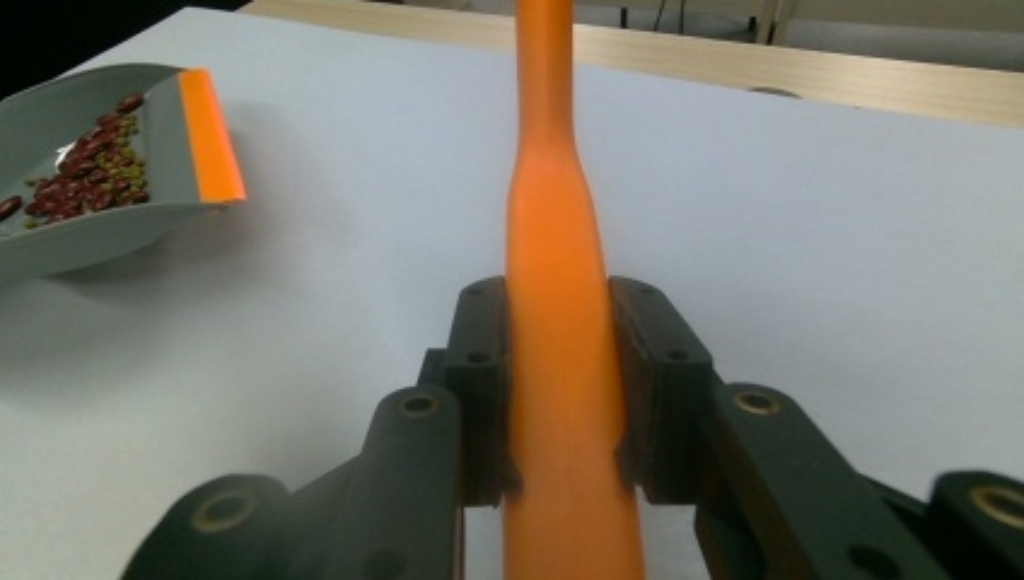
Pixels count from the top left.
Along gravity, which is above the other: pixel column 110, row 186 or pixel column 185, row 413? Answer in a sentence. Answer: Of pixel column 110, row 186 and pixel column 185, row 413, pixel column 110, row 186 is higher.
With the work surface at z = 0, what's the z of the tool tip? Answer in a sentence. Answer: The fingertips are 86 mm off the work surface.
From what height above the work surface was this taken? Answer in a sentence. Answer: The camera is 176 mm above the work surface.
